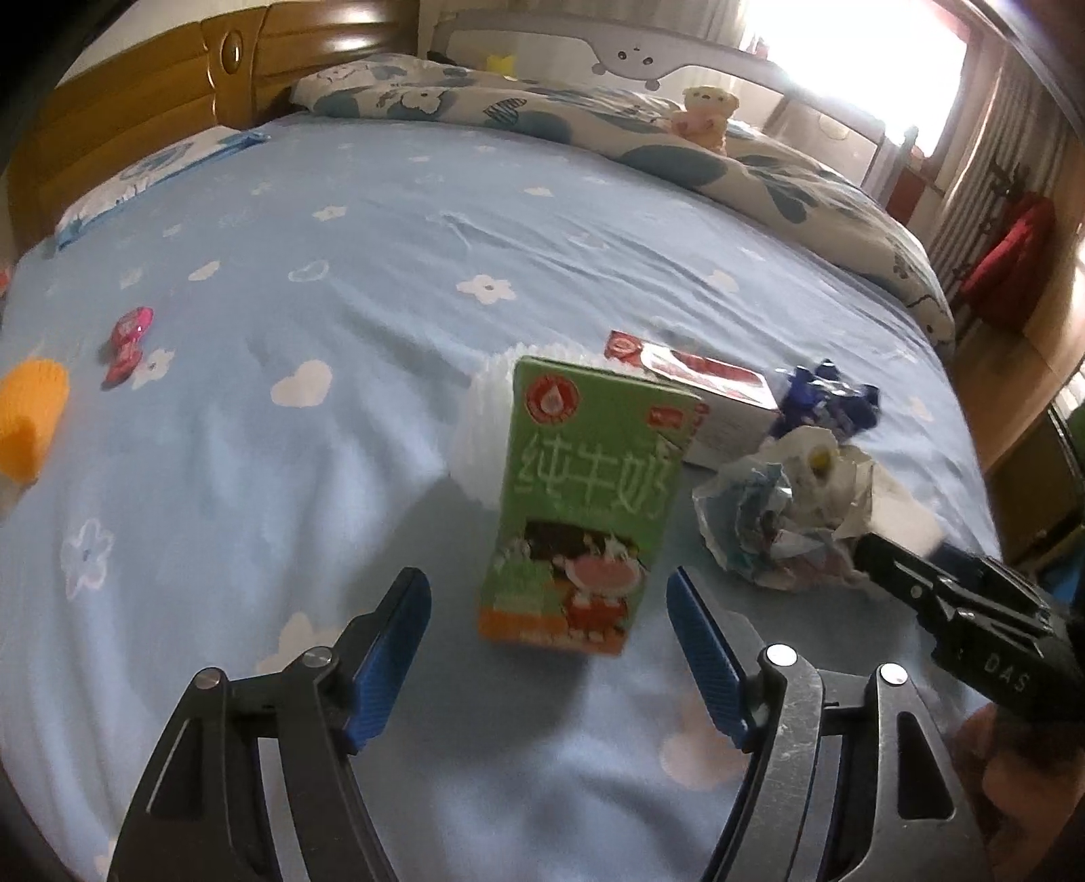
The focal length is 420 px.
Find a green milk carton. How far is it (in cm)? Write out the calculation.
Location: (597, 442)
Edges: (502, 496), (665, 521)
Span in pixels = sqrt((665 - 502)**2 + (521 - 496)**2) = 165 px
True span ~ 4.1 cm
Depth = focal length * true span / span in pixels = 420 * 4.1 / 165 = 10.4 cm
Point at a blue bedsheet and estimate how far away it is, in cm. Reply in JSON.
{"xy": [216, 509], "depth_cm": 13.1}
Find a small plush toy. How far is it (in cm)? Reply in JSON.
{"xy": [702, 123], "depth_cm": 64.1}
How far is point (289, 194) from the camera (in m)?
0.355
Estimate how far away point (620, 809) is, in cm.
9.2
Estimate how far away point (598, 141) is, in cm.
63.3
